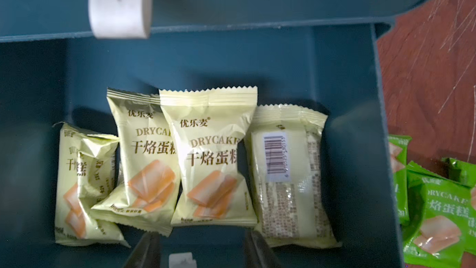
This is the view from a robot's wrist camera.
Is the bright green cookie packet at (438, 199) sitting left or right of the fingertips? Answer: right
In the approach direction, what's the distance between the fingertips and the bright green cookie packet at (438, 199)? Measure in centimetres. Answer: 8.3cm
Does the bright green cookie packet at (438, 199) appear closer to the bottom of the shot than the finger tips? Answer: no
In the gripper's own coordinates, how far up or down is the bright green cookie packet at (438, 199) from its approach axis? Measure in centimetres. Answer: down 5.7cm
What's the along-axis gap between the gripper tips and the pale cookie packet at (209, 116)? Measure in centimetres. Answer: 5.7cm
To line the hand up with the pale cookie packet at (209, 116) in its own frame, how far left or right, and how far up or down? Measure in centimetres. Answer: right 0.1cm, up 2.8cm
